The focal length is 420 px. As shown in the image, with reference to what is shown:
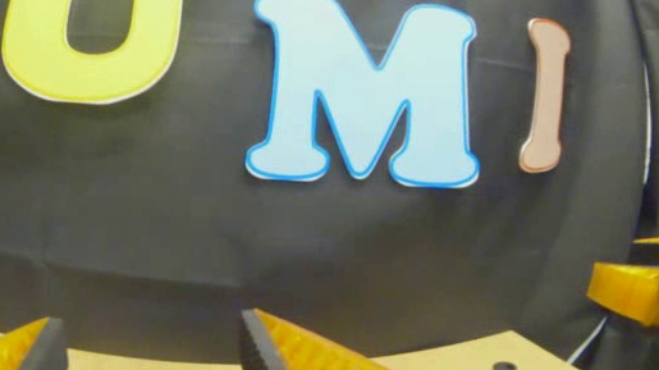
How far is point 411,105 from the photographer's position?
0.66 metres

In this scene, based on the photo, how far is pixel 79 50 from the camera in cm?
53.2

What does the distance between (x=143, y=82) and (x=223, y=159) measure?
0.18 m

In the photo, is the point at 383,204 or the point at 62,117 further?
the point at 383,204

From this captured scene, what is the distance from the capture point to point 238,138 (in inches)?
23.38

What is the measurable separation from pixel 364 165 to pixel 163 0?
0.44 m

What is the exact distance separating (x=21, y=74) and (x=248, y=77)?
379 mm

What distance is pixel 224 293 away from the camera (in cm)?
61.4

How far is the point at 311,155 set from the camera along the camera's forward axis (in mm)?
620

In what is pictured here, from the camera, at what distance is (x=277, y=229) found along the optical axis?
0.62 meters

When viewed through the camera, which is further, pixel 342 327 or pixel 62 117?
pixel 342 327

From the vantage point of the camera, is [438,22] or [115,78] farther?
[438,22]

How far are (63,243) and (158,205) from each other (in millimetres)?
173

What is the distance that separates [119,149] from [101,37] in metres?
0.22

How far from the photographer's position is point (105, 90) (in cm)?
53.7

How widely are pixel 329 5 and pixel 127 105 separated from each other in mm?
379

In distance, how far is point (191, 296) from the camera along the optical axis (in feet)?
1.97

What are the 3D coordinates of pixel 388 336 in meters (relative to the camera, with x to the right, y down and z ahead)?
(0.136, 0.313, 0.726)

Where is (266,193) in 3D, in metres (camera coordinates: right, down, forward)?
(-0.094, 0.015, 0.611)

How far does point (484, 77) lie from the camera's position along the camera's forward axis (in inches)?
27.84

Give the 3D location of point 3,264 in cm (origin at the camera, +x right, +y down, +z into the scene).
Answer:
(-51.2, 17.4, 50.5)
